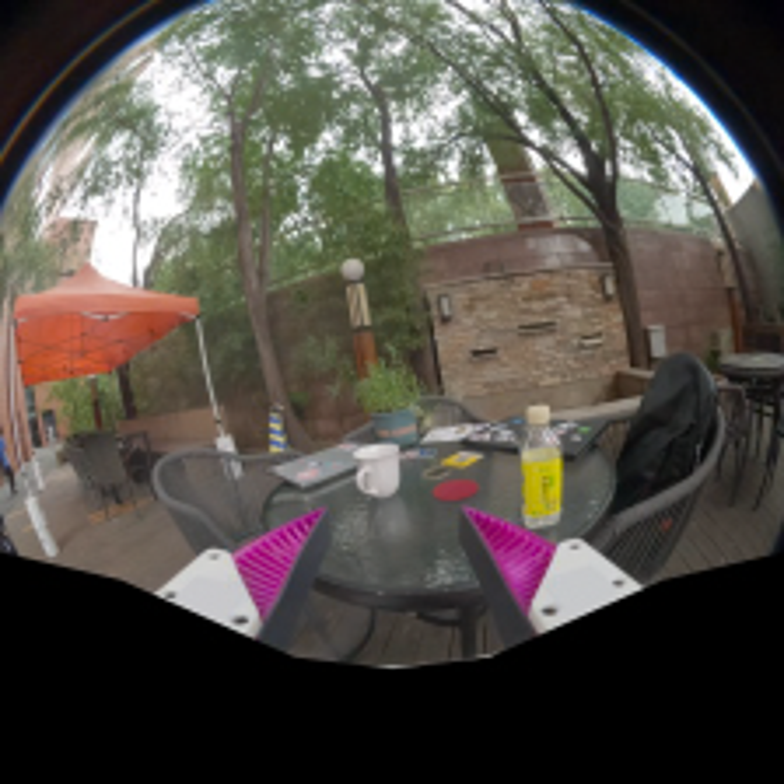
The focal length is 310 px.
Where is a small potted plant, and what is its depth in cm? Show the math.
Location: (390, 393)
Endpoints: (357, 401), (413, 405)
Apparent size = sqrt((413 - 357)**2 + (405 - 401)**2) = 56 px
Physical size ~ 17.4 cm
Depth = focal length * physical size / apparent size = 310 * 17.4 / 56 = 96.3 cm
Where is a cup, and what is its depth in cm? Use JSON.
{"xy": [379, 463], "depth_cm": 54.7}
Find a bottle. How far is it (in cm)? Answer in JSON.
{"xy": [540, 453], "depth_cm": 37.1}
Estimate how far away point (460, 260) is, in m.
3.263
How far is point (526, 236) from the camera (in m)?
3.127
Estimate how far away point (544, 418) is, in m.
0.382
